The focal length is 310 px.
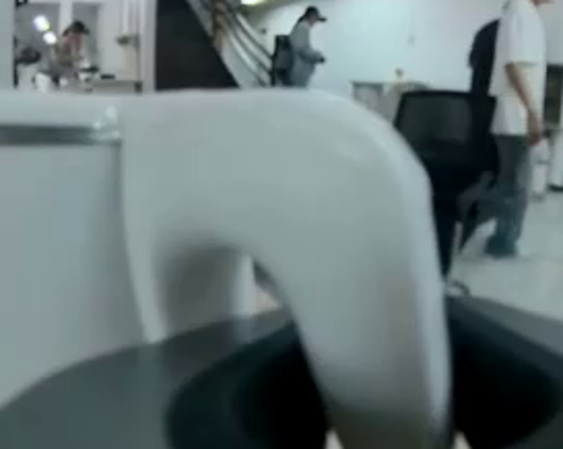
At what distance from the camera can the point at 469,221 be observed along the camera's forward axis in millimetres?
1090

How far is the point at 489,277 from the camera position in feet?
4.720

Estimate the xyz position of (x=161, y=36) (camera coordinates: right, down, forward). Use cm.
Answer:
(-185.7, -253.1, 400.9)

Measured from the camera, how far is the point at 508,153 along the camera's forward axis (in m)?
1.177

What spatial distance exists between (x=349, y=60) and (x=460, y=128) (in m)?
3.268

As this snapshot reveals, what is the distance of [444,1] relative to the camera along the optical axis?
7.999 feet

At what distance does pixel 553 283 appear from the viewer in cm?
126.5

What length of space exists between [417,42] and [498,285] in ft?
9.518

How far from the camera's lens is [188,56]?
156.61 inches

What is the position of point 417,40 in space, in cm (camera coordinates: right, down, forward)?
(146.9, -209.6, 287.8)

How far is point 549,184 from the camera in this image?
2326 millimetres

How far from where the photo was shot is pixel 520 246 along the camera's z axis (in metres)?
1.632

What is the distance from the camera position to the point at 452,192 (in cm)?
113.9

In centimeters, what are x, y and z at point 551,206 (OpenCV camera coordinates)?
(224.9, -3.2, 201.0)
